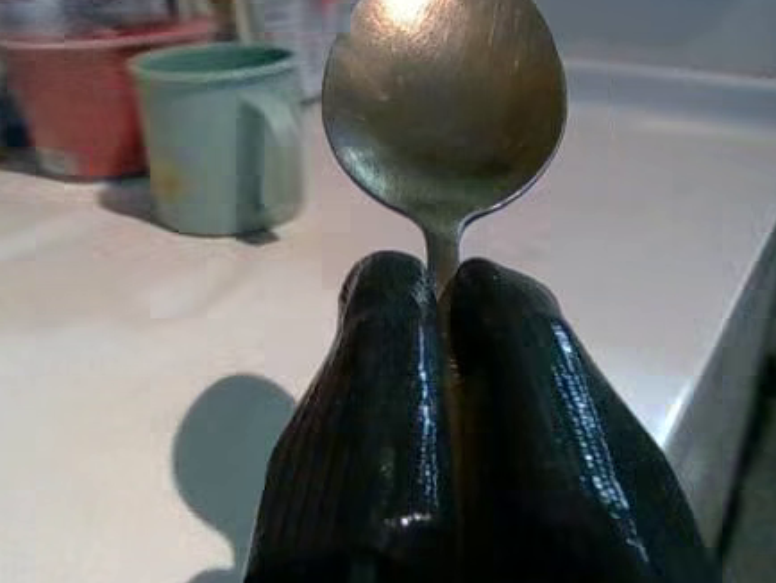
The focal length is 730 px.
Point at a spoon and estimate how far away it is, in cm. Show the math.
Location: (442, 92)
Edge pixels: (351, 22), (533, 180)
Span in the image = √((533 − 351)² + (180 − 22)²) = 241 px
Physical span ≈ 4.2 cm
Distance from the camera = focal length × physical span / span in the image = 730 × 4.2 / 241 = 12.7 cm
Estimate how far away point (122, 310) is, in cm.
29.6
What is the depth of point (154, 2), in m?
0.528
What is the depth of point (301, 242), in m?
0.355
